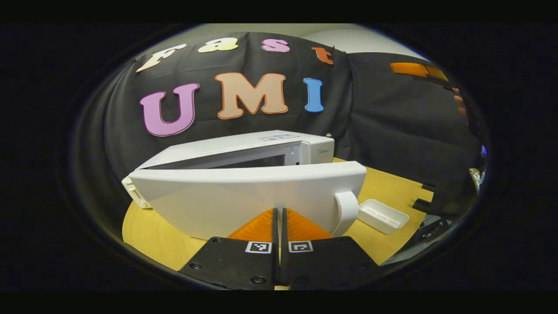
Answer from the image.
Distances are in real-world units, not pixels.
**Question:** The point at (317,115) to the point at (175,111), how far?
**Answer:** Approx. 80.7 centimeters.

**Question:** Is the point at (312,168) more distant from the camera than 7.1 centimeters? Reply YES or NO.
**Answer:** YES.

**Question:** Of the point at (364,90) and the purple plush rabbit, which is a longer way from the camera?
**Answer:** No purple plush rabbit in this image.

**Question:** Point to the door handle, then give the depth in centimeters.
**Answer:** (346,209), 12.6 centimeters

